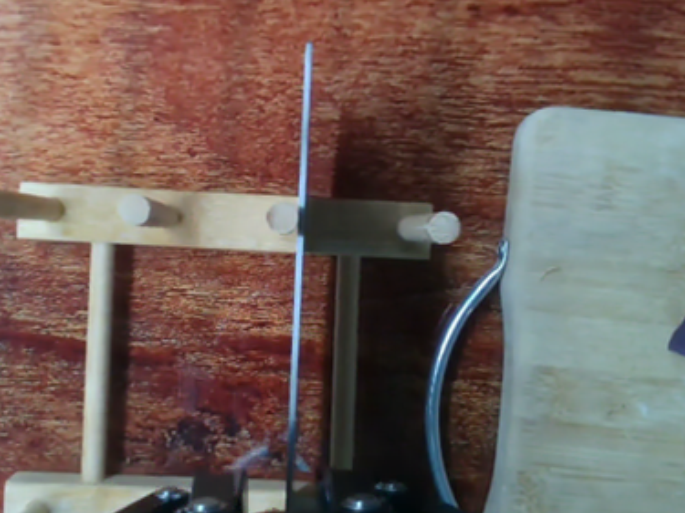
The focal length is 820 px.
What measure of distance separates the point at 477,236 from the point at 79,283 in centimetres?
15.9

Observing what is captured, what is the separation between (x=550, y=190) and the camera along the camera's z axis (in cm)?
31.7

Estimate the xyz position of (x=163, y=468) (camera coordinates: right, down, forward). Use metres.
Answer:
(-0.071, 0.083, 0.322)

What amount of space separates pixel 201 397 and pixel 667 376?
0.18 metres

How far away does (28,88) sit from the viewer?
31.8 centimetres

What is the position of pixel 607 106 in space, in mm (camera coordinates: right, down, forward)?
(105, -59, 334)

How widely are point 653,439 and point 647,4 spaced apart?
0.557 ft

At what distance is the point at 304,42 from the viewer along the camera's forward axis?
1.070ft

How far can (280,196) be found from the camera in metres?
0.30

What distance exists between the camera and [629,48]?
335mm

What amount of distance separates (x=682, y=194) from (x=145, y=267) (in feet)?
0.68

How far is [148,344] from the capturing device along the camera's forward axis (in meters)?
0.32

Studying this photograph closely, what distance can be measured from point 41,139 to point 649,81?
0.24 meters

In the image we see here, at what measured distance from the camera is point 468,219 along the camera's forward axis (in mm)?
331

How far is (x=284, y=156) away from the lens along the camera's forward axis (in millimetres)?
326

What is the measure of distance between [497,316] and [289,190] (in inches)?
3.78

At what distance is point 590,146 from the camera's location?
1.043ft

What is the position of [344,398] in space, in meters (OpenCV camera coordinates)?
(0.001, 0.056, 0.326)
